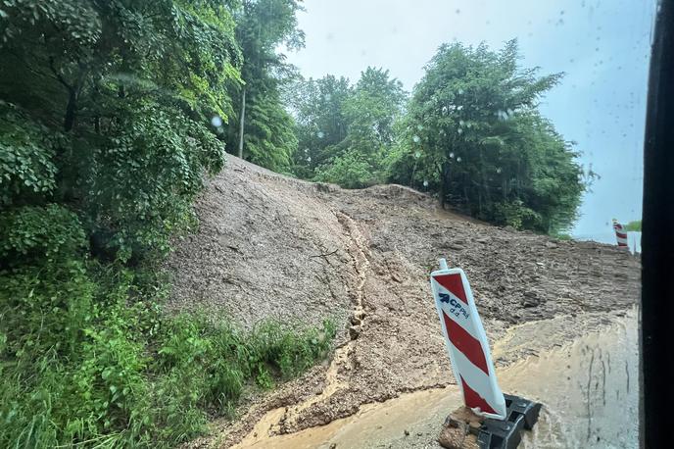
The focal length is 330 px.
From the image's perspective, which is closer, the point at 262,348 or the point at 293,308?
the point at 262,348

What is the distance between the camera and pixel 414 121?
366 inches

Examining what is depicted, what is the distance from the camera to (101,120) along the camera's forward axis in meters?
4.11

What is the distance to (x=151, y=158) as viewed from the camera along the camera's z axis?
3818 mm

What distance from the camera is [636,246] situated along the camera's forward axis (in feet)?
3.61

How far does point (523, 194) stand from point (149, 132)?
16.7ft

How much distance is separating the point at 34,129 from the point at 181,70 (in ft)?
6.53

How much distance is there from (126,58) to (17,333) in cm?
312

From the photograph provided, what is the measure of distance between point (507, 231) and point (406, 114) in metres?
5.13

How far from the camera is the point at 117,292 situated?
377cm

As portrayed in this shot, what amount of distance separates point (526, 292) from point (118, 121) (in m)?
6.15

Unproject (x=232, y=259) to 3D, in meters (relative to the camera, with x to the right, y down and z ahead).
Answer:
(-1.69, 0.56, 5.41)

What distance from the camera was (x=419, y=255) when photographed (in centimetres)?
683

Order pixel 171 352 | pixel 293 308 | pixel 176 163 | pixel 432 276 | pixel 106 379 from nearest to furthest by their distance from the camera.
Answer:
1. pixel 432 276
2. pixel 106 379
3. pixel 171 352
4. pixel 176 163
5. pixel 293 308

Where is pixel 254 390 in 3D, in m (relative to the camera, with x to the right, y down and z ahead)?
(-0.83, 1.66, 3.34)

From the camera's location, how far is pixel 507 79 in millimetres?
5422

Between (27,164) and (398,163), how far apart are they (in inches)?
386

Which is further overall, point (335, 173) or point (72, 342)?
point (335, 173)

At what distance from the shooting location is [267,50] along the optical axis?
1211 centimetres

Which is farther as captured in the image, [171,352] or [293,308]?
[293,308]

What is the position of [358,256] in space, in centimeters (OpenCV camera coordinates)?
(42, 64, 672)

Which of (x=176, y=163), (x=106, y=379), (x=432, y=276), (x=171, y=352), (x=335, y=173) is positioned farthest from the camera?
(x=335, y=173)

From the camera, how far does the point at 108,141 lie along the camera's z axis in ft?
12.7
